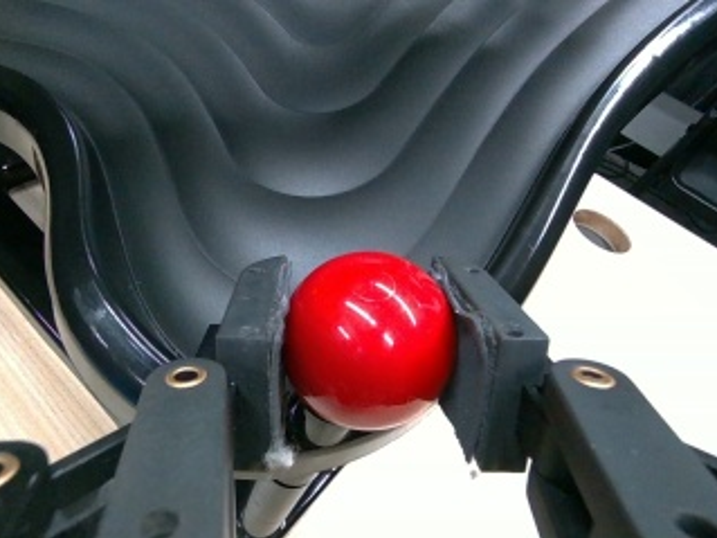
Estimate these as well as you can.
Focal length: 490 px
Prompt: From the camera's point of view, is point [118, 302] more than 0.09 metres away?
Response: yes

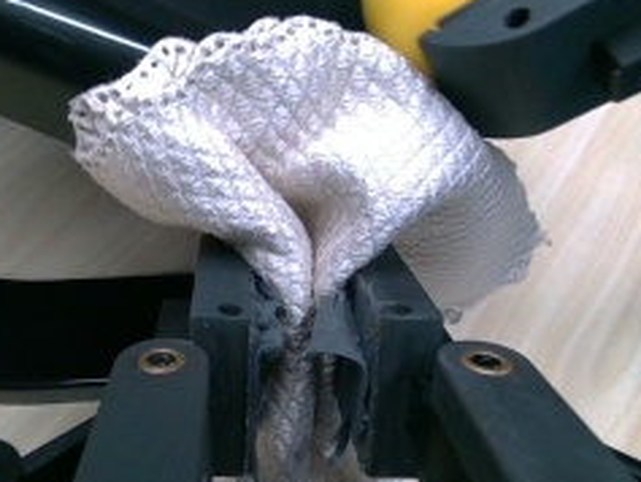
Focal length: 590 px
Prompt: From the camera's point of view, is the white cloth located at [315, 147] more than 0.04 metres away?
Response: yes

